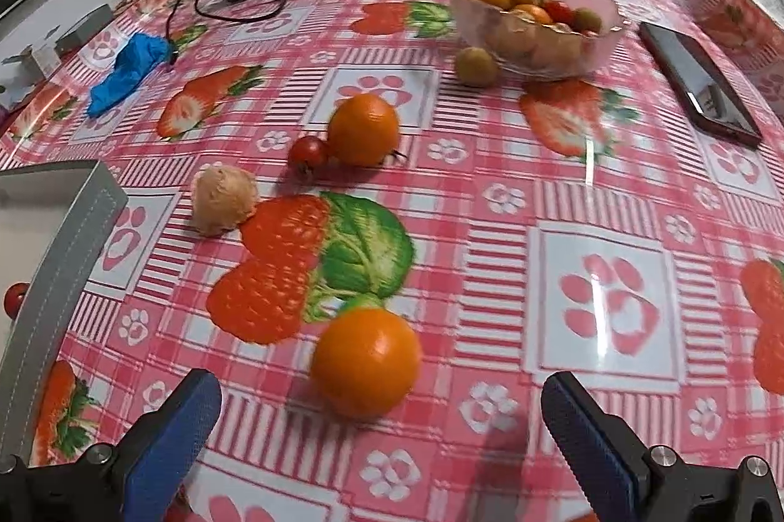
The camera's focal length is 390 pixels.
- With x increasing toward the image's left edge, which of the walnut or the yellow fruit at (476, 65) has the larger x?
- the walnut
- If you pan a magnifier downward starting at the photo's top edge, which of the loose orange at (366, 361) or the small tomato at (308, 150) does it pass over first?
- the small tomato
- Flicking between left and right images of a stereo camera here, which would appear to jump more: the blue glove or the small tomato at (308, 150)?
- the small tomato
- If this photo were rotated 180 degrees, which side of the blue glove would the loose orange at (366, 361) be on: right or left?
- left
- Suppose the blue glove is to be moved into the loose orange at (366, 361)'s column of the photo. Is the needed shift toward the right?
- yes
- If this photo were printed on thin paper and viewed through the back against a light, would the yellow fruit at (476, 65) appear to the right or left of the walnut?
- left
